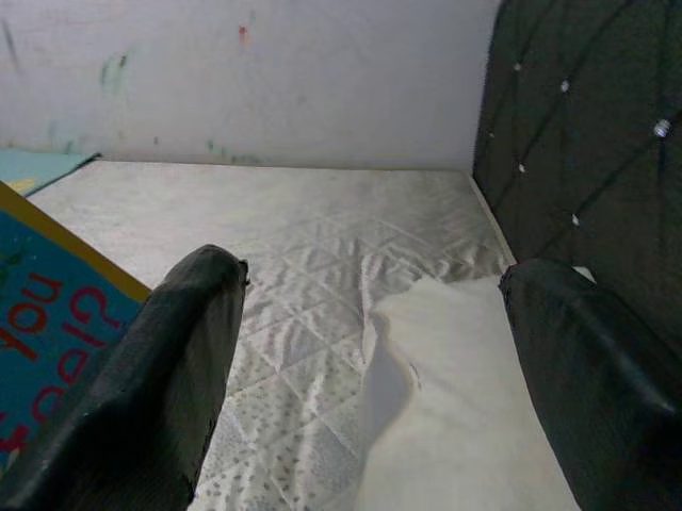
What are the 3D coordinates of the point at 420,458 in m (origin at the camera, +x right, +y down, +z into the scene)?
(0.069, 0.177, 0.372)

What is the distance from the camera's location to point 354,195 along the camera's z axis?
118.0 centimetres

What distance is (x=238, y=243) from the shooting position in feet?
3.167

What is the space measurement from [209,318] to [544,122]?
33.28 inches

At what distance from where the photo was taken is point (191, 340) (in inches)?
2.68

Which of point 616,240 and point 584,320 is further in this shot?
point 616,240

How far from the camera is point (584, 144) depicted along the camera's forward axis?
64.0 centimetres

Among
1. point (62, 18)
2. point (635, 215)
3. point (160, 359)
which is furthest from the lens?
point (62, 18)

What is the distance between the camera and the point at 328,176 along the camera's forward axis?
1.298 metres

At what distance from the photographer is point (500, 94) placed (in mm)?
1054

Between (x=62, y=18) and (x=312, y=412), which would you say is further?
(x=62, y=18)

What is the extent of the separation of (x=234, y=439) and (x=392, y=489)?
0.253 metres

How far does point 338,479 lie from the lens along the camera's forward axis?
50.1 cm

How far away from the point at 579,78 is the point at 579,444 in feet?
2.415

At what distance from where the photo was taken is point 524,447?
1.140 ft

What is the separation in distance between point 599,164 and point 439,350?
0.363 meters

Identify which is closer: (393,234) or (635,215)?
(635,215)

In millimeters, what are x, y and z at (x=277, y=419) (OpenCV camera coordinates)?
(-81, 221, 568)

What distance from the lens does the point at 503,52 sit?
1.040 m

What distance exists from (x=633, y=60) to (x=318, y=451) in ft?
2.023

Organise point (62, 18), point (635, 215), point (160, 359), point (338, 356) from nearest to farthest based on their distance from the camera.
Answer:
point (160, 359) < point (635, 215) < point (338, 356) < point (62, 18)

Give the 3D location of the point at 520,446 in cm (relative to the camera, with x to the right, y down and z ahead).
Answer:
(14.5, 15.7, 34.9)

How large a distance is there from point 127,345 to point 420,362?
428 millimetres
